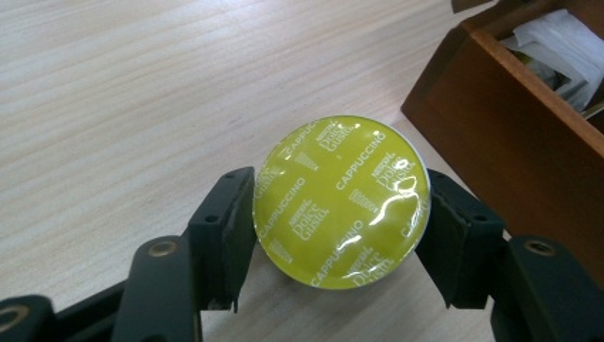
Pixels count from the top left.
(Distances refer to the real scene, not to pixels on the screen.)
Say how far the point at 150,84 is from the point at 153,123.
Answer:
2.1cm
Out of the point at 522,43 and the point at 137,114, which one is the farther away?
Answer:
the point at 137,114
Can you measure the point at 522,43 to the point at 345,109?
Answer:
7.2cm
